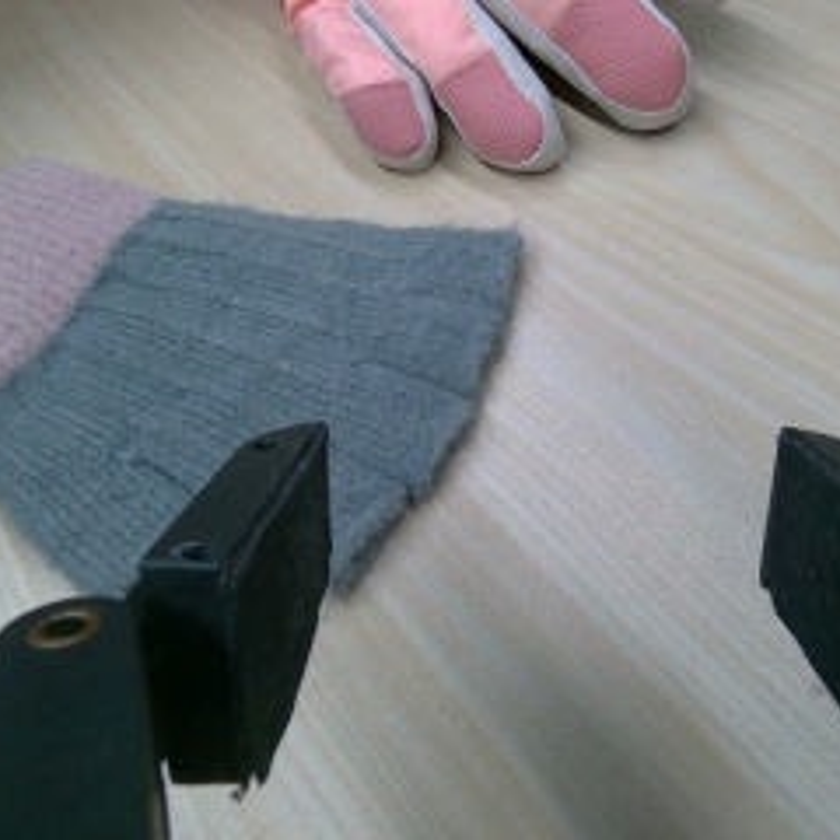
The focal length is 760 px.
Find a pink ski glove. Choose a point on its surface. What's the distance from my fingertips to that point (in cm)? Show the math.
Where the fingertips would meet: pixel (535, 464), depth ≈ 11.2 cm
Pink ski glove: pixel (400, 54), depth ≈ 20.8 cm
Forward = object depth − fingertip depth = 20.8 − 11.2 = 9.6 cm
Right of the fingertips ≈ -2.9 cm
Down from the fingertips ≈ -10.7 cm
Total distance = √(forward² + right² + down²) = √(9.6² + (-2.9)² + (-10.7)²) = 14.7 cm
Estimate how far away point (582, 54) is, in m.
0.198
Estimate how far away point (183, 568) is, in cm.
6.5
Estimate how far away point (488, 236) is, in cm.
19.2
